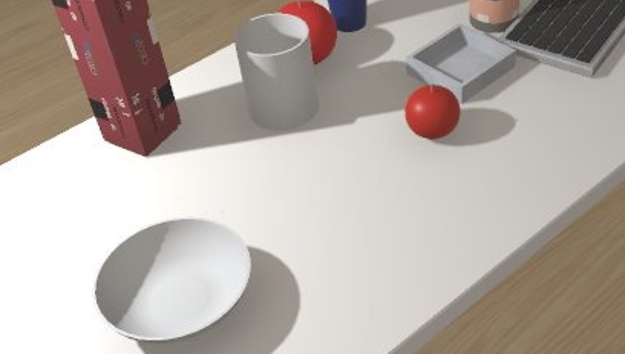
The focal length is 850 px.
<question>What's the as-the-crow-flies distance from the bowl at <172, 279> to the box at <117, 54>?
a) 24 cm b) 6 cm c) 13 cm</question>
<answer>a</answer>
<question>Next, the distance between the spot at <438, 42> and the spot at <91, 48>.
a) 21 cm b) 42 cm c) 167 cm d) 84 cm</question>
<answer>b</answer>
<question>Find the distance between the tray at <461, 62> and the spot at <118, 262>.
a) 49 cm b) 139 cm c) 29 cm d) 82 cm</question>
<answer>a</answer>
<question>Give me the range from the camera to the spot at <490, 9>.
a) 107 cm b) 67 cm</question>
<answer>a</answer>
<question>From the spot at <158, 75>, how far is the spot at <350, 11>?
a) 28 cm b) 17 cm c) 11 cm</question>
<answer>a</answer>
